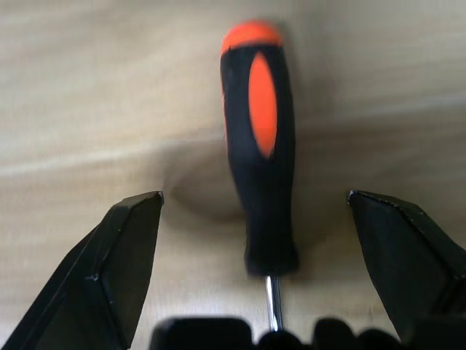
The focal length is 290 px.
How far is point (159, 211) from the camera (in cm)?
9.7
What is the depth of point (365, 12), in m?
0.114
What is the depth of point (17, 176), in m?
0.127
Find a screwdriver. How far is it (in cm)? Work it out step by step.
Pixel: (258, 100)
Edge pixels: (234, 178), (292, 173)
Apparent span = sqrt((292 - 234)^2 + (178 - 173)^2) = 58 px
Real span: about 2.0 cm
Depth = focal length * real span / apparent span = 290 * 2.0 / 58 = 10.0 cm
